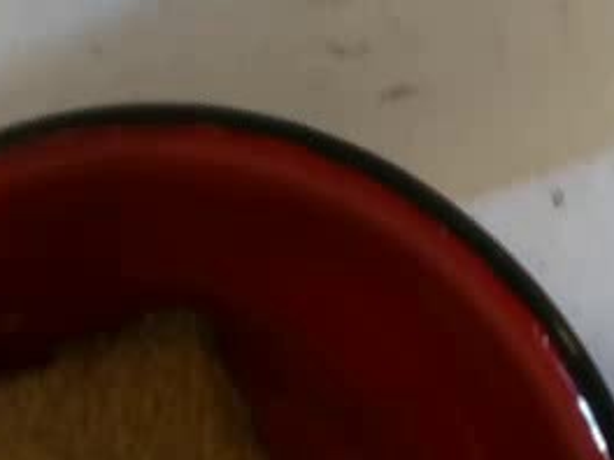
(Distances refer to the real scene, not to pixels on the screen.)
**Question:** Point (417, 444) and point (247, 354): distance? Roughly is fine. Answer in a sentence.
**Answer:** Point (417, 444) and point (247, 354) sit about 3 cm from each other.

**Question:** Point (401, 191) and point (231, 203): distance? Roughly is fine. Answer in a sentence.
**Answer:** Point (401, 191) and point (231, 203) sit about 3 cm from each other.

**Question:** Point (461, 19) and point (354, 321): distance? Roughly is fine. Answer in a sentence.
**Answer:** Point (461, 19) and point (354, 321) sit about 7 cm from each other.

